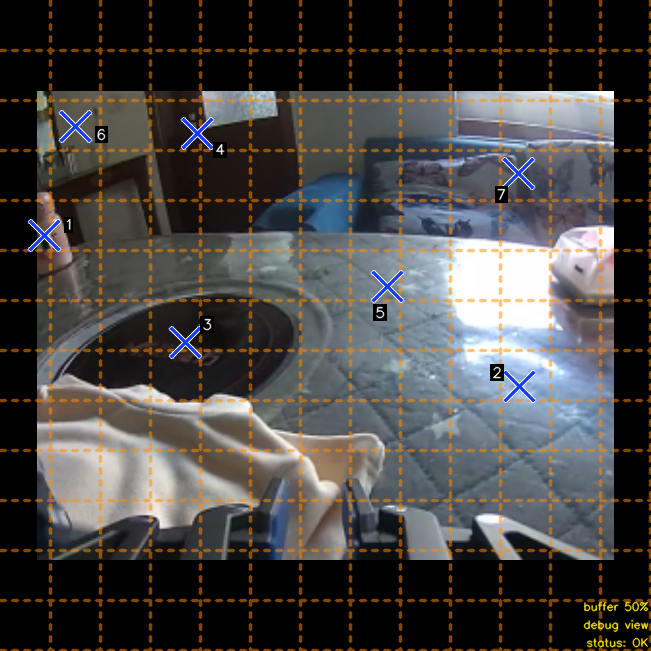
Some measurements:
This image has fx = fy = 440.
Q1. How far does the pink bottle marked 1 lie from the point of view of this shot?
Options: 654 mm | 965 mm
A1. 654 mm

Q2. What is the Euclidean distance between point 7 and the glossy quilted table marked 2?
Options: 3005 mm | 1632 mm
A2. 1632 mm

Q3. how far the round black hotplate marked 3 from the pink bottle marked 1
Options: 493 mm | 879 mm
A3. 493 mm

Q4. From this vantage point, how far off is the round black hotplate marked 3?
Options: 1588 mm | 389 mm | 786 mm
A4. 389 mm

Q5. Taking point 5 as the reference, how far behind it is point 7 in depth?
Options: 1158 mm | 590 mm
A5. 1158 mm

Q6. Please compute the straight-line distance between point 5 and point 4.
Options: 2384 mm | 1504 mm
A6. 2384 mm

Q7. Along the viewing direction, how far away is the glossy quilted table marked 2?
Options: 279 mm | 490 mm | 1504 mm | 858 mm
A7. 279 mm

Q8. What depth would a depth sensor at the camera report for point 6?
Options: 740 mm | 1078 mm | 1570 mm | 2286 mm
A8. 2286 mm

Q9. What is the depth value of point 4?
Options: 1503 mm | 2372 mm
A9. 2372 mm

